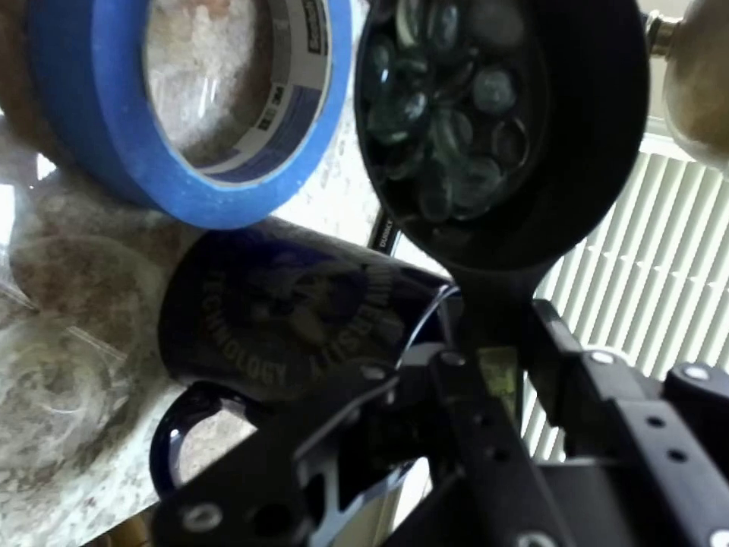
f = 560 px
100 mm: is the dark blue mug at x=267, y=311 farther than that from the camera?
yes
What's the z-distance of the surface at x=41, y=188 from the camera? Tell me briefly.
Estimated at 158 mm.
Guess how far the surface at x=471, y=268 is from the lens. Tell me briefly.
Looks like 151 mm.
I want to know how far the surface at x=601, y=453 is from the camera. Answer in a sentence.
It's 104 mm away.
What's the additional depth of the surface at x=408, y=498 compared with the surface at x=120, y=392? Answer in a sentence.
The gap is 560 mm.
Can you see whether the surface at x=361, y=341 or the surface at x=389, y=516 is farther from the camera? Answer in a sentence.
The surface at x=389, y=516 is the farther one.
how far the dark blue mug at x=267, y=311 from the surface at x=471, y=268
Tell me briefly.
approx 73 mm
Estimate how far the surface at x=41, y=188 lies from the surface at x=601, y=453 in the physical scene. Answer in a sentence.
It's about 155 mm.
